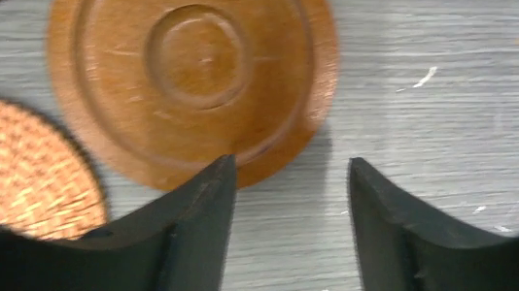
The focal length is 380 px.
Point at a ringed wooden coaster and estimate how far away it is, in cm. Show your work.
Location: (191, 45)
Edge pixels: (48, 48), (336, 48)
Size in pixels = 336 - 48 = 288 px
Physical size ~ 10.9 cm
Depth = focal length * physical size / size in pixels = 380 * 10.9 / 288 = 14.4 cm
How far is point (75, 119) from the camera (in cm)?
15.1
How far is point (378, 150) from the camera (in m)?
0.174
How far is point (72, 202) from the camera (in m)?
0.153
